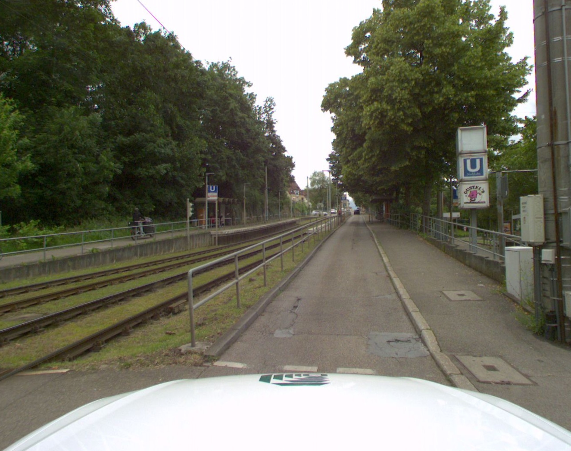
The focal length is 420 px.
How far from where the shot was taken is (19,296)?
34.5ft

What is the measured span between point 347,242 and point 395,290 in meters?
11.4

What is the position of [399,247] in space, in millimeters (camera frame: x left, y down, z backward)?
(-4216, 808, -15431)

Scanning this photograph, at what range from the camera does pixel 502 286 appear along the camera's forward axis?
7490 mm

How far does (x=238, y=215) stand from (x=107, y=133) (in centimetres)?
1945

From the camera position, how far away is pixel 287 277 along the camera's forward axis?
32.8 ft

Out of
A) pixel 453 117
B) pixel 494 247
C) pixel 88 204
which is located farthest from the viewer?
pixel 88 204

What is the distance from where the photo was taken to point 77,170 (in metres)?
22.1

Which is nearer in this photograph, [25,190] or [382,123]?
[382,123]

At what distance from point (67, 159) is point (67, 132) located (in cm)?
138

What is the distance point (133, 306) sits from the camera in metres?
8.94

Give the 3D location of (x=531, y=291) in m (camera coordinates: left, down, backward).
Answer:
(-3.63, 0.95, -6.14)

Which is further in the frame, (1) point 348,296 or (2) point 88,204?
(2) point 88,204

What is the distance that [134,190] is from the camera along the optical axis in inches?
1350

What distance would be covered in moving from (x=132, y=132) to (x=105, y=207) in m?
6.14

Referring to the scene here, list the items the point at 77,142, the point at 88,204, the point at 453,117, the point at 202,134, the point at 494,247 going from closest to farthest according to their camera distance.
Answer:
the point at 494,247
the point at 453,117
the point at 77,142
the point at 88,204
the point at 202,134

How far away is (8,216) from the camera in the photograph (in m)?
24.1

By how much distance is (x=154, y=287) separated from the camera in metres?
11.3

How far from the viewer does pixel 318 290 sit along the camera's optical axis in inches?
342

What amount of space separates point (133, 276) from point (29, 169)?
29.3 ft

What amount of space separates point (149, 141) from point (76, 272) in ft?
49.2

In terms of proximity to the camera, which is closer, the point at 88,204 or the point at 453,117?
the point at 453,117

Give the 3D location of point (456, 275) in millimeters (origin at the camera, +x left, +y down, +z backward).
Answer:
(-3848, 1096, -9406)
